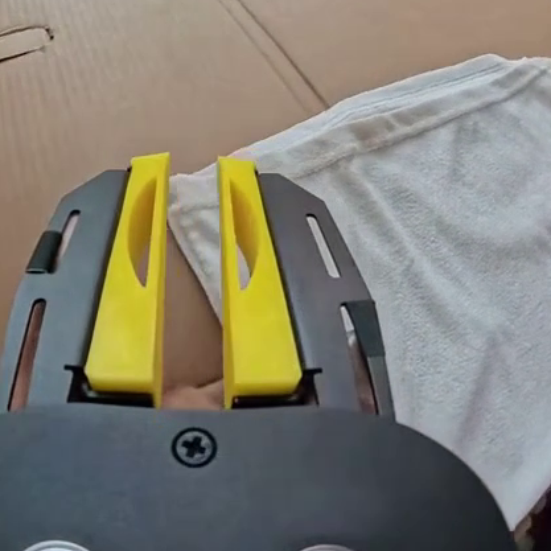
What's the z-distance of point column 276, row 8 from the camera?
455 mm

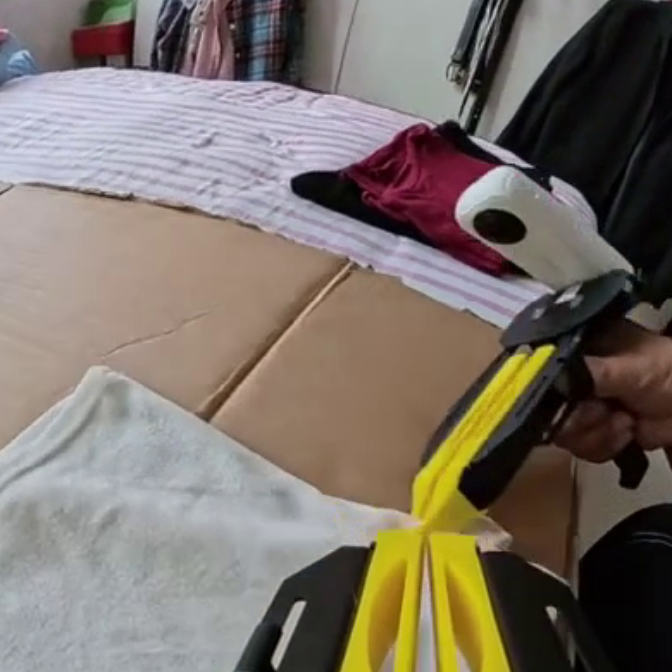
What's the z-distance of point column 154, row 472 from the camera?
411 mm

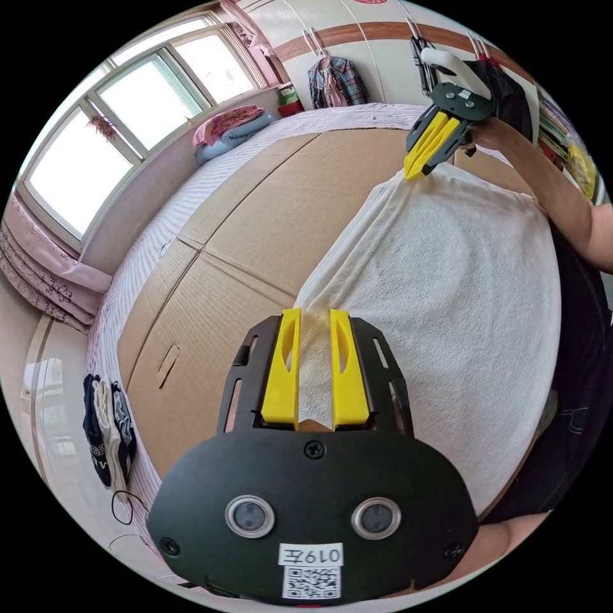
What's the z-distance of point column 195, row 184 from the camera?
1239 mm

